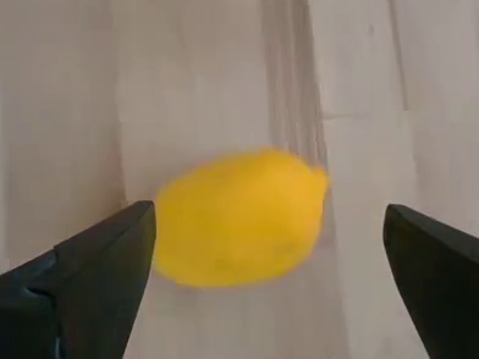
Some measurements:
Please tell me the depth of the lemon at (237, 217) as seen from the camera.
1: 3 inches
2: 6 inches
2
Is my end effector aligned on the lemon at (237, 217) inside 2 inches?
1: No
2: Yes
2
